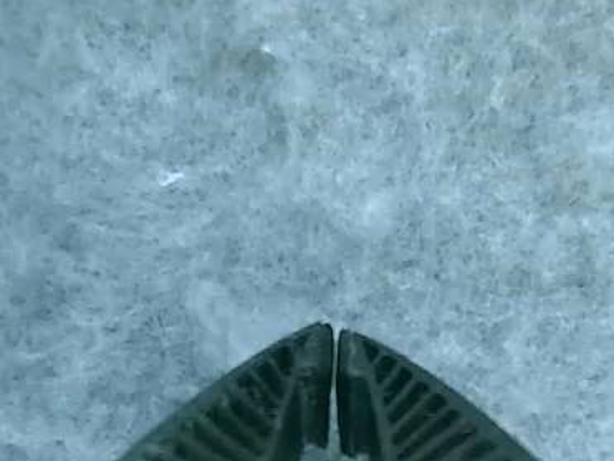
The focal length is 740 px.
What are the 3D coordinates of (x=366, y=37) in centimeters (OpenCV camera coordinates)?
(1.1, -3.6, 13.9)

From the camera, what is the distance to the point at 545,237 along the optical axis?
12.9cm

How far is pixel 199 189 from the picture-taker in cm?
14.0

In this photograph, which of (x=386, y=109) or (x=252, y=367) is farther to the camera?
(x=386, y=109)

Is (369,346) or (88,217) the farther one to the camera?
(88,217)

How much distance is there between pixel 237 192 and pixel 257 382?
0.134ft

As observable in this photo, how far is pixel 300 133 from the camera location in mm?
139

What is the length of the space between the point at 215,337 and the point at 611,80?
0.280ft

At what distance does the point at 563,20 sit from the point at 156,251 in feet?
0.28

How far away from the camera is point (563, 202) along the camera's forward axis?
0.13 m

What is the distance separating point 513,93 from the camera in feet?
0.44

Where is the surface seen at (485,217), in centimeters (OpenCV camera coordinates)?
(3.2, -0.2, 13.1)

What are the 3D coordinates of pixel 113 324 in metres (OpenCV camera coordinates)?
(-0.034, 0.017, 0.139)

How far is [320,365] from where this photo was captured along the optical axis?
11.5 centimetres

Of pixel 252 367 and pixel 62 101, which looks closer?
pixel 252 367

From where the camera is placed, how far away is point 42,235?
0.470ft

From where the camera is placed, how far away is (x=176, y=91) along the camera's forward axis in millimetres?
143

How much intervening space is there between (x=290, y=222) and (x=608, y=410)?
0.07m

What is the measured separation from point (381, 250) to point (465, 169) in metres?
0.02

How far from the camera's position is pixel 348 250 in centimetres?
13.5

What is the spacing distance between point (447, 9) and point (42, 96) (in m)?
0.08
